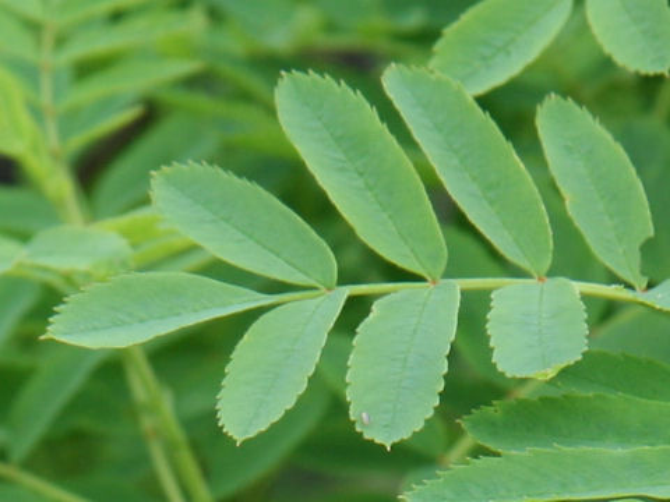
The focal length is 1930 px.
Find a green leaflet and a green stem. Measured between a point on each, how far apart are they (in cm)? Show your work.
Green leaflet: at (147, 308), depth ≈ 22.1 cm
Green stem: at (469, 286), depth ≈ 22.6 cm
Offset in the image plane ≈ 3.7 cm
Depth offset = 22.6 - 22.1 = 0.5 cm
Distance = √(offset in the image plane² + depth offset²) = √(3.7² + 0.5²) = 3.7 cm
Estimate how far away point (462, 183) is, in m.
0.23
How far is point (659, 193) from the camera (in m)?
0.29
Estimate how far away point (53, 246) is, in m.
0.26
